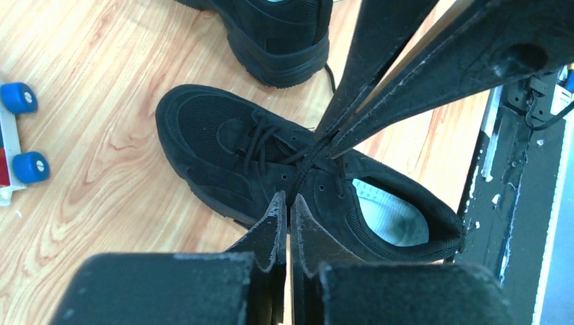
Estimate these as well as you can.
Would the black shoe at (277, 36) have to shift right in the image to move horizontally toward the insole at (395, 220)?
yes

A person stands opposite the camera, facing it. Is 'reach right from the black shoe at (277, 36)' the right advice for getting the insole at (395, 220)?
no

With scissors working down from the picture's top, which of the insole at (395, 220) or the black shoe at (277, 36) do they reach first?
the black shoe

